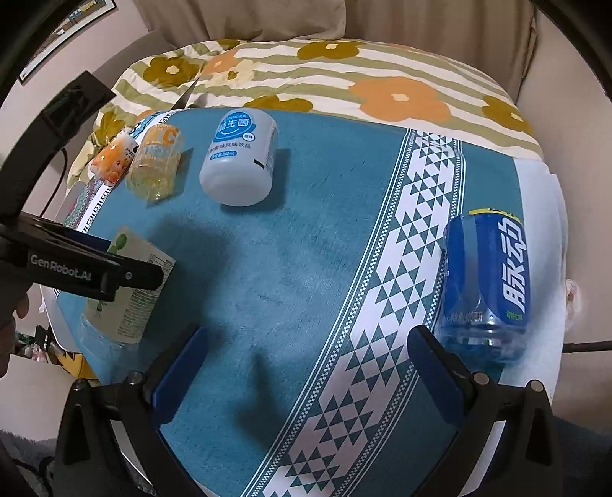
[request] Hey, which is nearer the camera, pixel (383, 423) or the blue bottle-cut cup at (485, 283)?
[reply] blue bottle-cut cup at (485, 283)
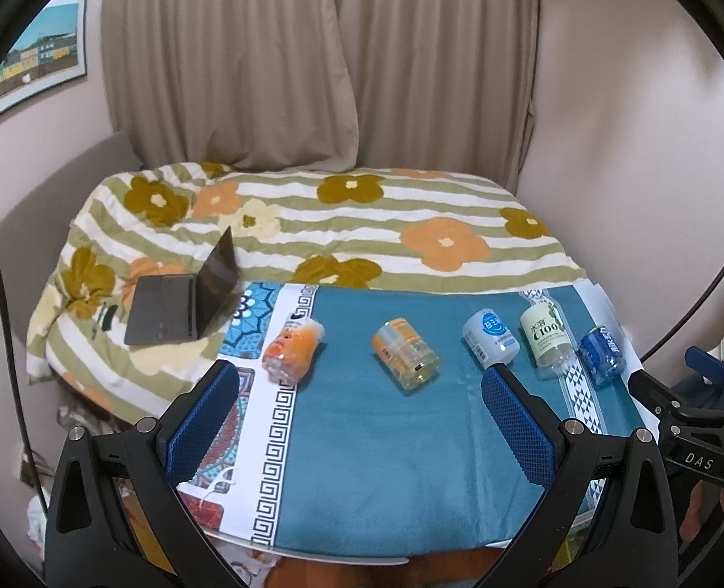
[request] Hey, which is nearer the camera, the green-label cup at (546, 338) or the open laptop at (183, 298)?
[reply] green-label cup
